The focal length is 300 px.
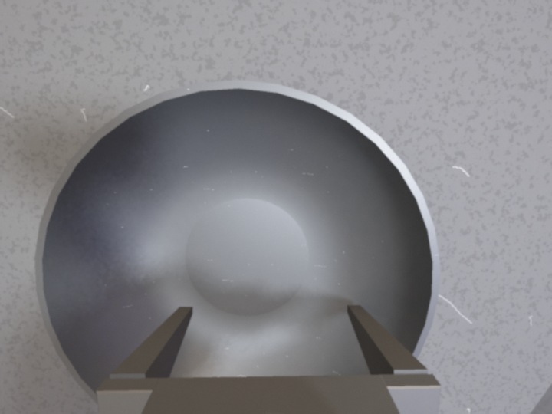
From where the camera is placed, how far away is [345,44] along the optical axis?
150 mm

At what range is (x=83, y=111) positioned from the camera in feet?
0.505

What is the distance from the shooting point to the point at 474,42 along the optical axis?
15.1 centimetres

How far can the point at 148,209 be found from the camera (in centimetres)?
15.3

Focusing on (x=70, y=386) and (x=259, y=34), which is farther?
(x=70, y=386)

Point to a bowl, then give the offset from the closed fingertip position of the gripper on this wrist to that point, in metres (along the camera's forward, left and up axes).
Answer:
(234, 237), offset (0.007, 0.020, 0.037)

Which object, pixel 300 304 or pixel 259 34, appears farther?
pixel 300 304

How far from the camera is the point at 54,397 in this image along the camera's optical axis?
0.606ft

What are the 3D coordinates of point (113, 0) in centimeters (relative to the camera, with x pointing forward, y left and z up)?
(14.5, 7.8, 9.9)

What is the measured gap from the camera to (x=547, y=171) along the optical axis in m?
0.164

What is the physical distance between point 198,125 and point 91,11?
81 millimetres

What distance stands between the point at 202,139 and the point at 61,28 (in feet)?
0.293

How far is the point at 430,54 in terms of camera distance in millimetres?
152

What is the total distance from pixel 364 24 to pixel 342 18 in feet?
0.038

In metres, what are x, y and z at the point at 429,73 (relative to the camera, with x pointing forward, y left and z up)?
(0.154, -0.078, 0.068)

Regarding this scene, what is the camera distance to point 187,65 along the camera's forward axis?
0.494ft

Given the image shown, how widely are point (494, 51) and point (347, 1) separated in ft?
0.259
